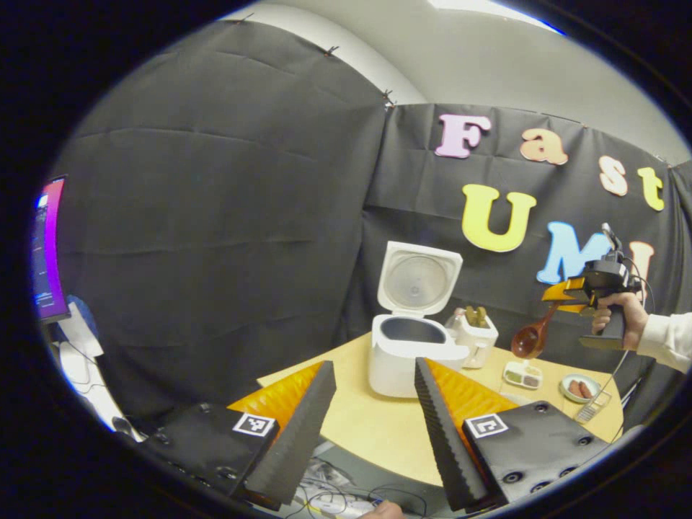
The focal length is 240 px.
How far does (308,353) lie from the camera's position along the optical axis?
1.306 meters

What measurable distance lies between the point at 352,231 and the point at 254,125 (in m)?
0.876

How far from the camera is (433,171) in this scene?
1144 mm

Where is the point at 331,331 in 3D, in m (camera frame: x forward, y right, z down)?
(1.435, -0.106, 0.535)

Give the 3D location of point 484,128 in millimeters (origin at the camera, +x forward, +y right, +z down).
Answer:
(914, 742, -851)

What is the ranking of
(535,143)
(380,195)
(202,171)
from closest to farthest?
(202,171)
(535,143)
(380,195)

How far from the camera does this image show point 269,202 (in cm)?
90.0

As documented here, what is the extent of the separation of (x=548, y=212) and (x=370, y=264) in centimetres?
107.9

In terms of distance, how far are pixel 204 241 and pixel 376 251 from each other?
96.8cm

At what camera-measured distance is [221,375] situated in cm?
84.5

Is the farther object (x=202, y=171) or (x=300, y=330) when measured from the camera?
(x=300, y=330)

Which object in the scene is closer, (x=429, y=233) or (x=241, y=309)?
(x=241, y=309)

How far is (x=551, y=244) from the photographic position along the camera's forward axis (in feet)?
2.461

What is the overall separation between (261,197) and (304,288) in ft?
1.887

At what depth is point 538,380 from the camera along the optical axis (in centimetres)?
51.5

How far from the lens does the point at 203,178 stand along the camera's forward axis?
2.094 feet

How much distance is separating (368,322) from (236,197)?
1138mm

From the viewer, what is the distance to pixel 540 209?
772 millimetres

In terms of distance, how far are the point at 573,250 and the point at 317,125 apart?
140.9cm

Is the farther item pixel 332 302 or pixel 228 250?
pixel 332 302

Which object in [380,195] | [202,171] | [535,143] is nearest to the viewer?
[202,171]

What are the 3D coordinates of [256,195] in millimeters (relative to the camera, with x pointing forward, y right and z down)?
(838, -364, -286)

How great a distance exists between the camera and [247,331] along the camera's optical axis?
952 mm
